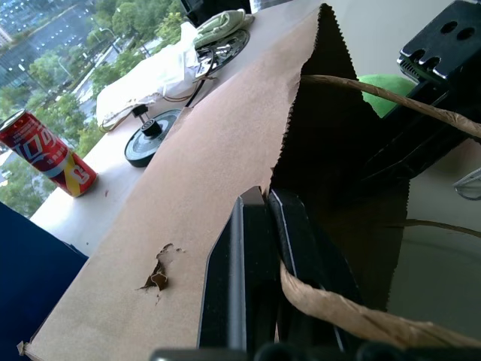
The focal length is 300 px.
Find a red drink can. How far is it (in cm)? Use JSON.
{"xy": [24, 134], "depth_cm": 42.7}
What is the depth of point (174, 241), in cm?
13.2
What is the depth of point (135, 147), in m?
0.482
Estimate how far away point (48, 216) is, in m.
0.512
